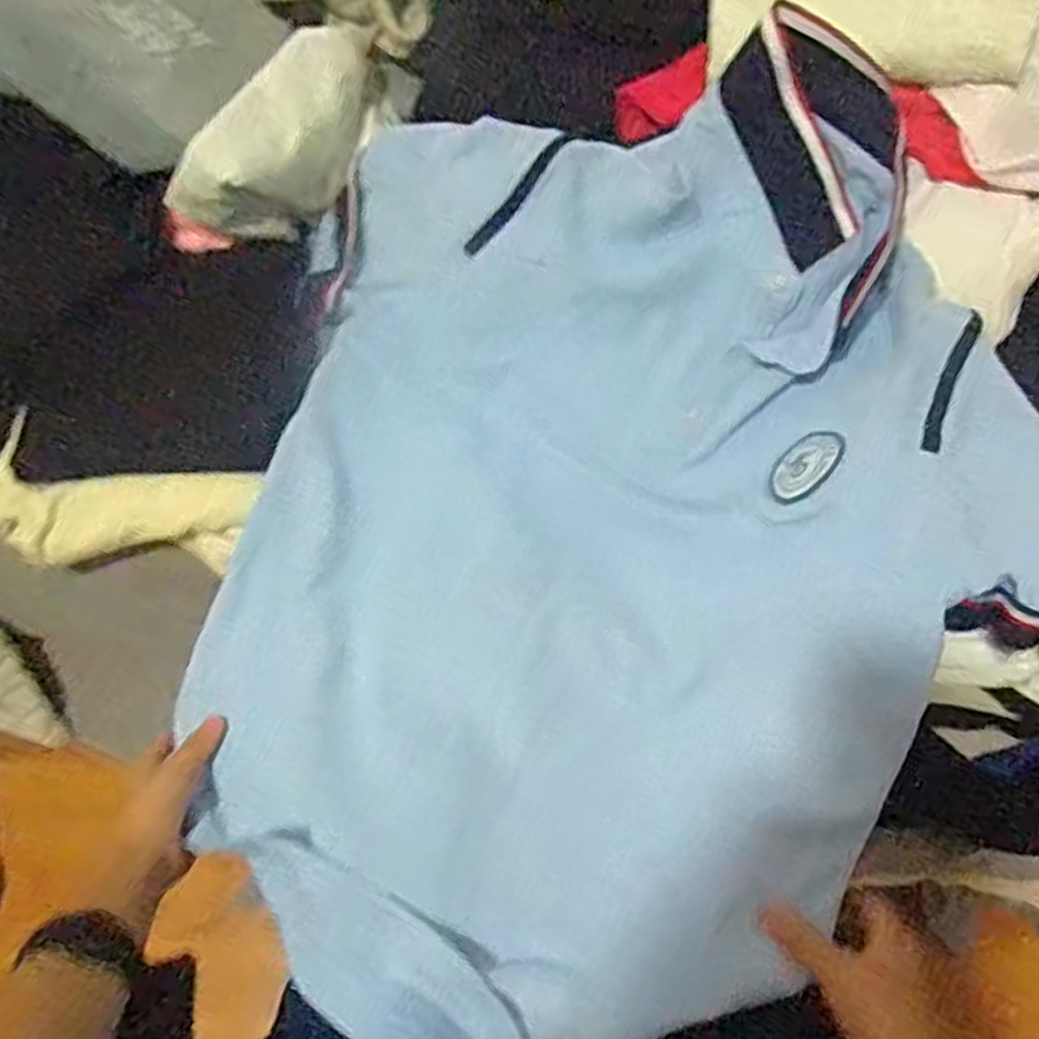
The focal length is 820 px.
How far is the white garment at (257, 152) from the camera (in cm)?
61.4
